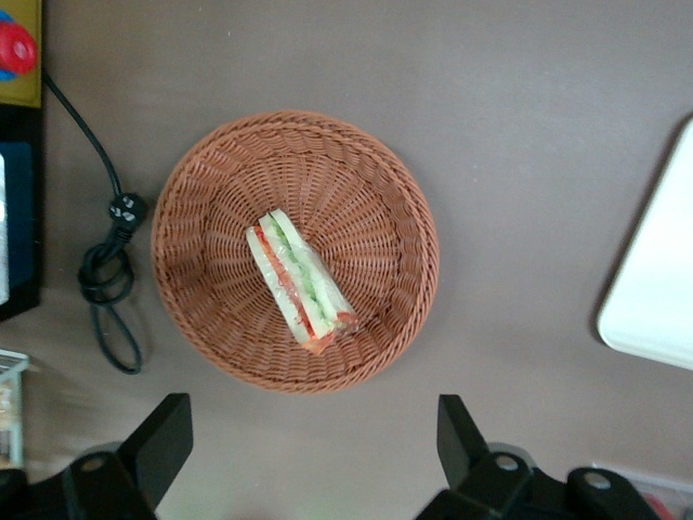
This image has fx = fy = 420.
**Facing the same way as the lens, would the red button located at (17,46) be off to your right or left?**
left

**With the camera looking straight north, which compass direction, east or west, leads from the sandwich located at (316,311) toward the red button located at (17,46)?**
west

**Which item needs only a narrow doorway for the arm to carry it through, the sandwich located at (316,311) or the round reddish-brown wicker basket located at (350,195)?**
the sandwich

